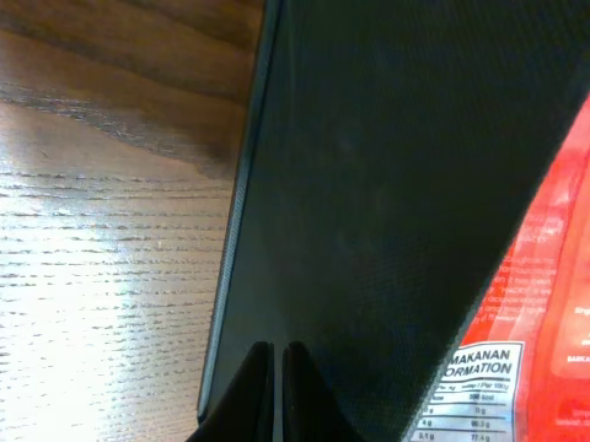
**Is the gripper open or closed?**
It appears to be closed.

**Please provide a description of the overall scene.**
A large, dark, flat item with a finely textured surface extends across a brown surface with visible wood grain. To the right is a red package with printed text and a white nutrition information panel. Dark, pointed shapes that appear to be gripper fingers are visible at the bottom edge.

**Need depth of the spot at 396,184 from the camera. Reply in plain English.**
Looks like 6.7 cm.

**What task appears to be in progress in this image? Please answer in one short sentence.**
The task is not clear from this image, although the gripper appears to be positioned over a dark item on a wooden surface.

